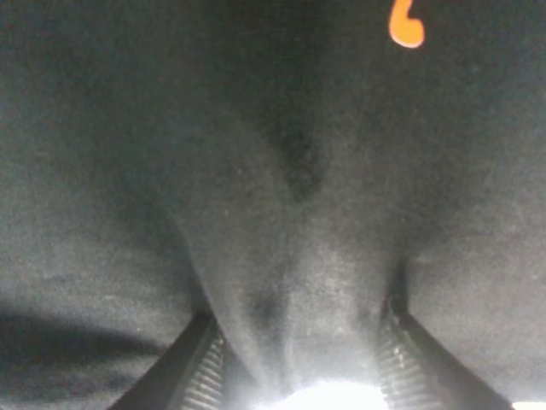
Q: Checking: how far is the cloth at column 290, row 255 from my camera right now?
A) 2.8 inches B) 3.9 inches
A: B
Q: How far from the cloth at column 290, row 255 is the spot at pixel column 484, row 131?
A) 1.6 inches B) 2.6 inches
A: A
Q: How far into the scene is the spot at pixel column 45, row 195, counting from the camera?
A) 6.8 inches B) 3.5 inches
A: B
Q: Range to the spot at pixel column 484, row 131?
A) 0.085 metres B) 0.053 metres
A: A
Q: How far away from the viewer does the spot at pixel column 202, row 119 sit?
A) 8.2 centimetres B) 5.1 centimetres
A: A
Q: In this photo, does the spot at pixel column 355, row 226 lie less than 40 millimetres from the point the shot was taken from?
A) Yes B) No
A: B
